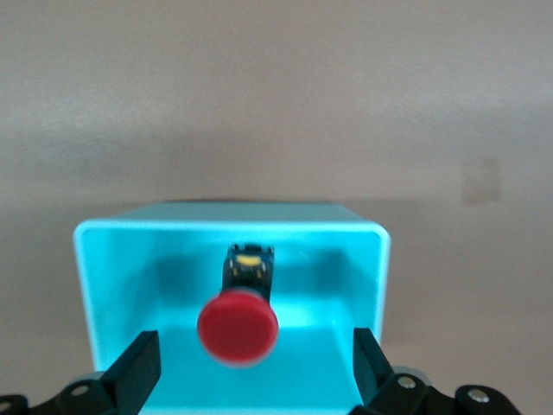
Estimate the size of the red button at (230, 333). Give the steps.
Actual span ≈ 3.5 cm
Opposite edges: (207, 350), (269, 306)
Span in the image = sqrt((269 - 207)^2 + (350 - 306)^2) = 76 px
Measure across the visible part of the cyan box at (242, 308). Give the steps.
Actual span ≈ 14.3 cm
Opposite edges: (84, 307), (382, 309)
Span in the image = sqrt((382 - 84)^2 + (309 - 307)^2) = 298 px
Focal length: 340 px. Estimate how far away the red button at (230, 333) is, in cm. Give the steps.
Depth = focal length * actual span / span in the image = 340 * 3.5 / 76 = 15.7 cm
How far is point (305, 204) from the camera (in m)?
0.213
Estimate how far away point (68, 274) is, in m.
0.231
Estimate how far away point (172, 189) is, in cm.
21.6
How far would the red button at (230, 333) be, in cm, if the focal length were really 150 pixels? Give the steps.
Depth = focal length * actual span / span in the image = 150 * 3.5 / 76 = 6.9 cm
